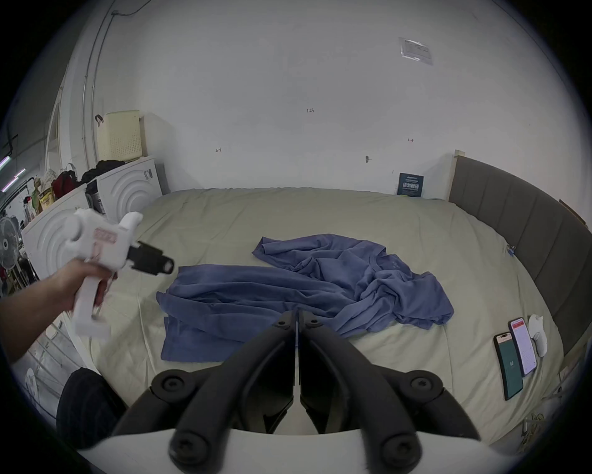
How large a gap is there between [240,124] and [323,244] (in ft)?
3.245

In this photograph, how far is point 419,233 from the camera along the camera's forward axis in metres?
0.524

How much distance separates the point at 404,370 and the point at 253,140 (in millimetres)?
1244

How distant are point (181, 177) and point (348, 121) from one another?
4.367 feet

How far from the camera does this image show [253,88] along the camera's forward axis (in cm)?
82.7

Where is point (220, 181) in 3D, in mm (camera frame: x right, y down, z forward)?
(-557, -409, 1194)

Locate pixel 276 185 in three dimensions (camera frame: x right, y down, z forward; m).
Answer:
(-0.128, -0.337, 1.136)

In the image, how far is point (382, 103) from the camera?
29.64 inches

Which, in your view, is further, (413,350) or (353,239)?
(353,239)

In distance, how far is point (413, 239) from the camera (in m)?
0.494

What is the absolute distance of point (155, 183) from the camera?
1.114 meters

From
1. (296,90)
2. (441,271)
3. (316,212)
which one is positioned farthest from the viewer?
(296,90)

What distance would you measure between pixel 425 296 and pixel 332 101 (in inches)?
41.04

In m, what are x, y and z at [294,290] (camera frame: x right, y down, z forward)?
(-0.002, 0.103, 0.329)

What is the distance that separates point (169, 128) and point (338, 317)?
1684mm

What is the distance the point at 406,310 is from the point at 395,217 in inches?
18.37

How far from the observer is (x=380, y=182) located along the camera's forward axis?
3.264 feet

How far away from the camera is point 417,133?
784 mm

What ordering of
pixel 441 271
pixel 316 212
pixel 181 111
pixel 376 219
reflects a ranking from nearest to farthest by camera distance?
pixel 441 271 < pixel 376 219 < pixel 316 212 < pixel 181 111

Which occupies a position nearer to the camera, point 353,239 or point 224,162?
point 353,239

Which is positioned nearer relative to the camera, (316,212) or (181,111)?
(316,212)

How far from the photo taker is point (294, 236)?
540 mm

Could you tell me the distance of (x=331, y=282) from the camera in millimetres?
358
